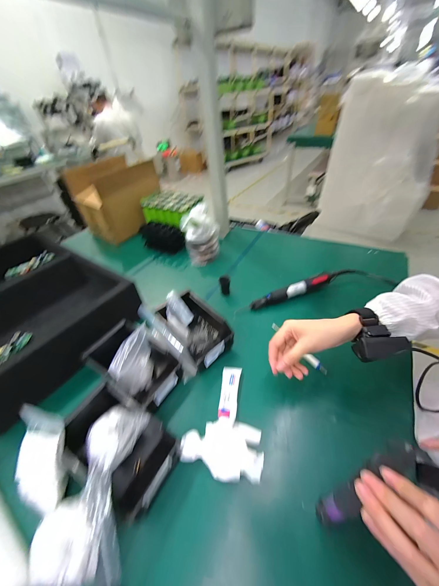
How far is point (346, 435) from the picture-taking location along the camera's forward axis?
13.99 inches

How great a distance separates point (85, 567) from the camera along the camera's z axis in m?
0.251

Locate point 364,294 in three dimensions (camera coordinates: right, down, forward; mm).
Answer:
(377, 3, 565)

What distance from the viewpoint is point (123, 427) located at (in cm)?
32.2

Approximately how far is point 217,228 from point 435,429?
67.6 centimetres

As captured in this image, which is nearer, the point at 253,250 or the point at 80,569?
the point at 80,569

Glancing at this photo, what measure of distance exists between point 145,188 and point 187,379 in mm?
800

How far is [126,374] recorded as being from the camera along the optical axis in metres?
0.395

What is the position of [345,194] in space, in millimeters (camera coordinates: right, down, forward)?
(1072, -831, 1839)

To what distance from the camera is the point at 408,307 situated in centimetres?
33.6

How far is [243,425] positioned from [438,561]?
0.238 metres

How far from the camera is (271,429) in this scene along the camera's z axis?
14.61 inches

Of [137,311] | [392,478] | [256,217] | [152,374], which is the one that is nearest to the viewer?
[392,478]

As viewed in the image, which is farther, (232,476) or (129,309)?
(129,309)

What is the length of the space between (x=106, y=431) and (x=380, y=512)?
34.7 cm

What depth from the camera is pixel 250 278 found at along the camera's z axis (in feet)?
2.545

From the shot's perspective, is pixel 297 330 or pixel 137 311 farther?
pixel 137 311

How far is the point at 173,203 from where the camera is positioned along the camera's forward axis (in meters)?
0.812

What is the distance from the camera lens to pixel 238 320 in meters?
0.556

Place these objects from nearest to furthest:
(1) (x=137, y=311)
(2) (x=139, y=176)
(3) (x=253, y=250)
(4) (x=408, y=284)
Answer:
(4) (x=408, y=284) < (1) (x=137, y=311) < (3) (x=253, y=250) < (2) (x=139, y=176)

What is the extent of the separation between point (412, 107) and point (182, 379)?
2886 millimetres

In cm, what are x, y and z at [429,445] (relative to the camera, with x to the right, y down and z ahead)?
(32.3, 23.5, 33.4)

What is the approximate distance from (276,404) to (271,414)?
23mm
